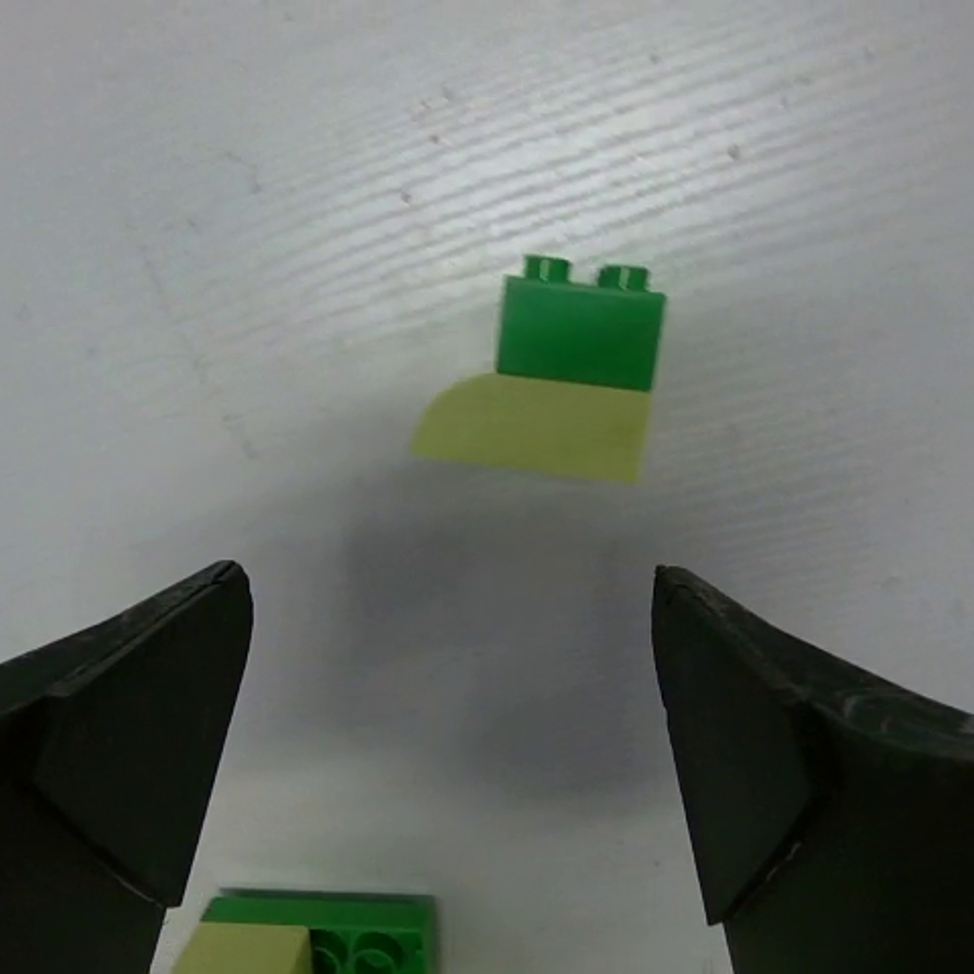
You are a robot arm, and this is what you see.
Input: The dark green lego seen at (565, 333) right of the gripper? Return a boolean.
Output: True
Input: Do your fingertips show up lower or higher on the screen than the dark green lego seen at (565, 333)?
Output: Lower.
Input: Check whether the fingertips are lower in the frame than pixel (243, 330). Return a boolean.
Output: True.
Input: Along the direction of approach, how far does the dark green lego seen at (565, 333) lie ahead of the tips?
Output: Approximately 0.042 meters.
